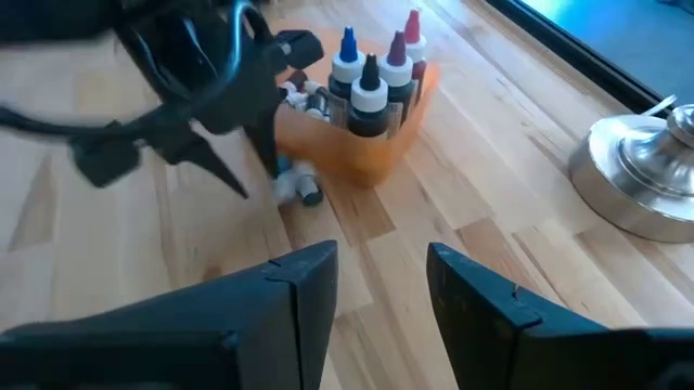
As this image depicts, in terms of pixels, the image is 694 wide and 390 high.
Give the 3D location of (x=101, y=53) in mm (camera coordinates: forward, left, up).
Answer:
(447, 324, 183)

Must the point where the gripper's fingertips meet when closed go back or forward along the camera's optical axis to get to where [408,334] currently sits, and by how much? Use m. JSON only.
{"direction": "forward", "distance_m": 0.140}

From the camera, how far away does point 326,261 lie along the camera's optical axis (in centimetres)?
9.1

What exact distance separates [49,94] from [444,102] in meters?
0.45

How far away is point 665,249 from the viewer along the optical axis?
293mm

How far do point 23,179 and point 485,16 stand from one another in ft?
1.95

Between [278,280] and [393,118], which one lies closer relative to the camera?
[278,280]

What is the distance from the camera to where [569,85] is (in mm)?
425

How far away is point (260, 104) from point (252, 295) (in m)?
0.17

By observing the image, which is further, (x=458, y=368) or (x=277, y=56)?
(x=277, y=56)

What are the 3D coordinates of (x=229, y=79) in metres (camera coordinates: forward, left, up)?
(0.188, 0.067, 0.062)

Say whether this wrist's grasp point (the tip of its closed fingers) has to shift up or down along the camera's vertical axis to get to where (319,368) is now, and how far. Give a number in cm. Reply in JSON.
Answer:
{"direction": "down", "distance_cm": 2.0}

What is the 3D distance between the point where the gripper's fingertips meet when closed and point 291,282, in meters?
0.05

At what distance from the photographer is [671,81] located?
1782mm

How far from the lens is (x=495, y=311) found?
0.07m

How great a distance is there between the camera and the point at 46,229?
295 millimetres

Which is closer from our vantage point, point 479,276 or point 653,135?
point 479,276

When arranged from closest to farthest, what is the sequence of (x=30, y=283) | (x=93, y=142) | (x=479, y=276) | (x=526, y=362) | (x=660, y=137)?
(x=526, y=362)
(x=479, y=276)
(x=93, y=142)
(x=30, y=283)
(x=660, y=137)

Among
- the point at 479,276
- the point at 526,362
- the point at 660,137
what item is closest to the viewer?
the point at 526,362

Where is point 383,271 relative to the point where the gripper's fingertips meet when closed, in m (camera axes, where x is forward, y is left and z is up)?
(0.168, -0.012, -0.040)

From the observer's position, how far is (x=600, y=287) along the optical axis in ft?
0.89

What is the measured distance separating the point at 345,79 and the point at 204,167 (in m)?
0.13

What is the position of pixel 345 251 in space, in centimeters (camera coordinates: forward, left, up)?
(28.6, 0.7, -4.5)

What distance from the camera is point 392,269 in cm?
27.9

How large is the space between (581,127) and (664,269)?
0.545ft

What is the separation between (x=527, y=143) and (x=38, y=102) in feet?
1.75

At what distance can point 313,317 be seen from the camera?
0.238 ft
